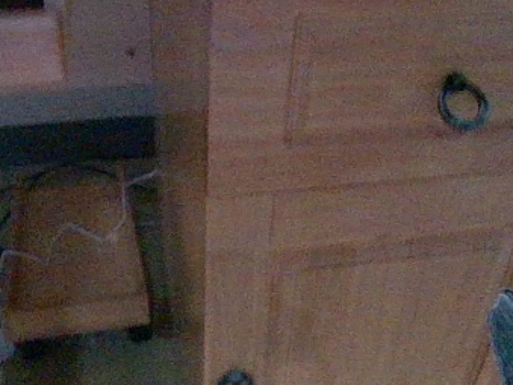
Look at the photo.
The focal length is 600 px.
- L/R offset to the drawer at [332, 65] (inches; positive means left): -4.0
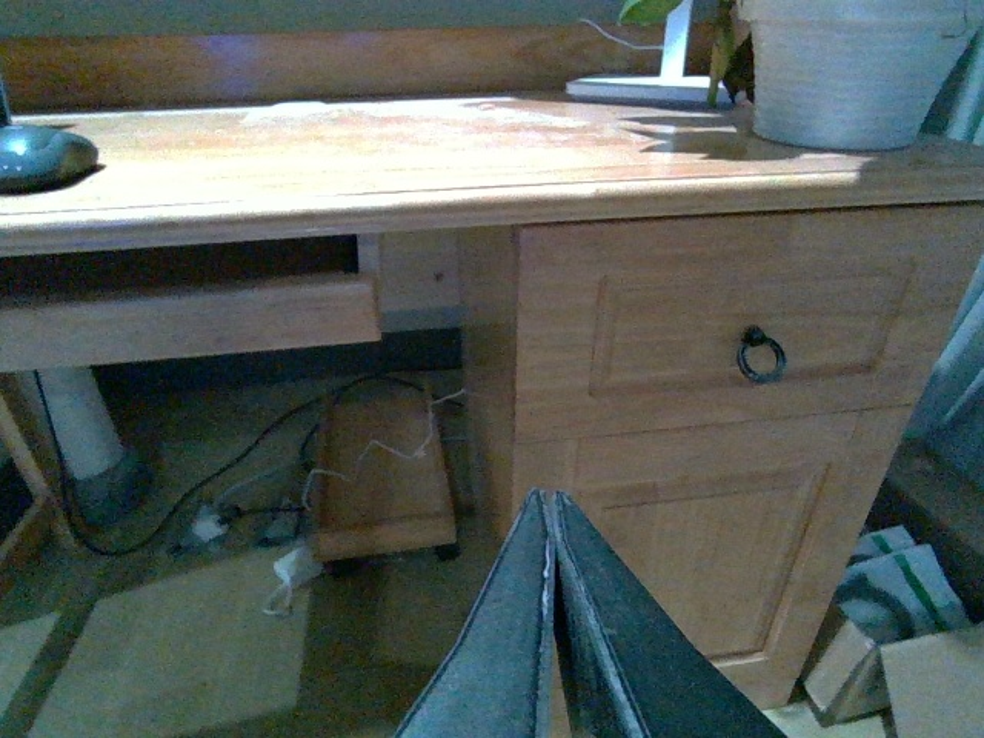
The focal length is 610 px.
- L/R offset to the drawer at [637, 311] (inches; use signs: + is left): -4.1
